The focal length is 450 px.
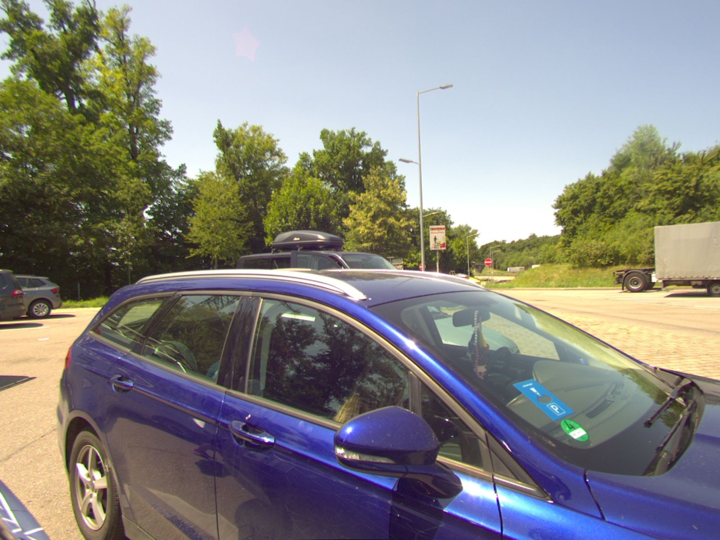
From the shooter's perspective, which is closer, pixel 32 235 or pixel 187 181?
pixel 32 235

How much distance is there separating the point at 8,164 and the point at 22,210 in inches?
94.5

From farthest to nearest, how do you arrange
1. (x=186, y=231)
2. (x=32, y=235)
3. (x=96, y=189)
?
(x=186, y=231)
(x=96, y=189)
(x=32, y=235)

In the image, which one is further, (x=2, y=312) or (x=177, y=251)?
(x=177, y=251)

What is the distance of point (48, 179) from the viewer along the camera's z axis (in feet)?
80.4

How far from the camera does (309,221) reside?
34.7m

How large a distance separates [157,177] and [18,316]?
26.0m

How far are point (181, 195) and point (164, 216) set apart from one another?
2466 mm

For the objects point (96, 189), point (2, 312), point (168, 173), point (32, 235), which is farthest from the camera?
point (168, 173)

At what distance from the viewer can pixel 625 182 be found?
47625 mm

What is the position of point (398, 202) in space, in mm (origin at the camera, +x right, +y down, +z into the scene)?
(2083, -3541, 24280)

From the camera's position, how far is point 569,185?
5170 cm

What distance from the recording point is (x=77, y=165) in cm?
2983

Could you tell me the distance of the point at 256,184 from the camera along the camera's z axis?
50381 millimetres

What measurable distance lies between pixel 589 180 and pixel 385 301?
52745 mm

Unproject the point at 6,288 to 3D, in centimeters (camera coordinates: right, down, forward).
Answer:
(-1037, 51, 1302)

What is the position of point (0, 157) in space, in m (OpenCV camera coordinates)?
(-21.41, -6.53, 26.41)

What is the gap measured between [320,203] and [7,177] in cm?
1968

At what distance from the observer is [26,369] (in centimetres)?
716

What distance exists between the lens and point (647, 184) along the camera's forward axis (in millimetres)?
39446

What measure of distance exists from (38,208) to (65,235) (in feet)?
9.60

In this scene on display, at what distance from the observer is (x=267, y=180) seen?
50.9 meters

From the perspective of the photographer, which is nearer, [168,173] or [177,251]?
[177,251]
